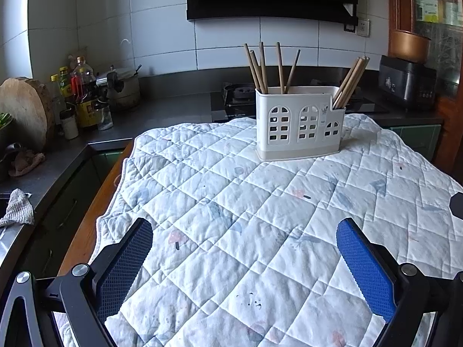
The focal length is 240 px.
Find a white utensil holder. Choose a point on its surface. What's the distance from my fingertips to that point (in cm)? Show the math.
Where the fingertips would meet: at (243, 215), depth ≈ 13.1 cm
White utensil holder: at (297, 123), depth ≈ 45.8 cm
Ahead = object depth − fingertip depth = 45.8 − 13.1 = 32.7 cm
Right of the fingertips ≈ 10.6 cm
Down from the fingertips ≈ -9.6 cm
Straight-line distance = √(ahead² + right² + down²) = √(32.7² + 10.6² + (-9.6)²) = 35.7 cm
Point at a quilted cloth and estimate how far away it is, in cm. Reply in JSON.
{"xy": [244, 303], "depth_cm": 21.7}
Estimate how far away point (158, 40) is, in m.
1.021
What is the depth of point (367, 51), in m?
1.189
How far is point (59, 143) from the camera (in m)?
0.674
